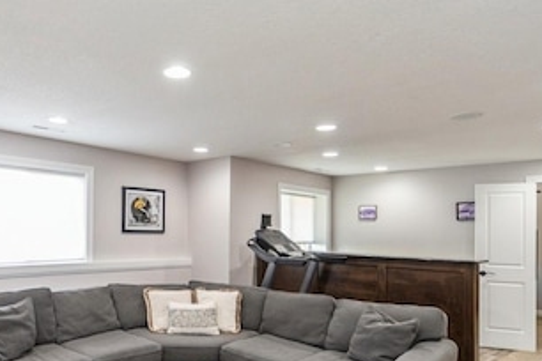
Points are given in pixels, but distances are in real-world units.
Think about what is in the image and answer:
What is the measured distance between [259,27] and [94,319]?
314cm

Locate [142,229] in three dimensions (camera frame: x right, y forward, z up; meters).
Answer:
(-1.67, 5.95, -0.62)

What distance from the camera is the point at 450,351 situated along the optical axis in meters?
3.85

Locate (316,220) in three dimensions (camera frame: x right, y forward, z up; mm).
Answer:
(697, 8633, -677)

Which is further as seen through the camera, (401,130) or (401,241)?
(401,241)

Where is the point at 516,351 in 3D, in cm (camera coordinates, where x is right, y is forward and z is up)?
(283, 651, -203)

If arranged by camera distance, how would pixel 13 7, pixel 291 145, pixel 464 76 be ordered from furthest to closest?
1. pixel 291 145
2. pixel 464 76
3. pixel 13 7

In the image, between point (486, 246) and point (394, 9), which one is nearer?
point (394, 9)

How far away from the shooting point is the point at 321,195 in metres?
8.50

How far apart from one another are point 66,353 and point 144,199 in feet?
8.89

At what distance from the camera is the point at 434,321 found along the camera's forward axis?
13.1ft

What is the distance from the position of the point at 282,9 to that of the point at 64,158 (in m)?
3.80

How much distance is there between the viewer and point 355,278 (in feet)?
18.1

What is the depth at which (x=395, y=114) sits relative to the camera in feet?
13.7

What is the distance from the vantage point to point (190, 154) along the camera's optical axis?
6.02 meters

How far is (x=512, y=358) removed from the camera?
20.2 ft

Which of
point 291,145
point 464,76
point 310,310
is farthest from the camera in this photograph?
point 291,145

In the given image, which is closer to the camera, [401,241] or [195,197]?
[195,197]

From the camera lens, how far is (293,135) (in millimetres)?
4968

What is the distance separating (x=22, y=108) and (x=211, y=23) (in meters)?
2.24

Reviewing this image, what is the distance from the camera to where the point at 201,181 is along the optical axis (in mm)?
6526

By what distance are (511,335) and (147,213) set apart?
4717mm

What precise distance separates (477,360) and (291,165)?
338 centimetres
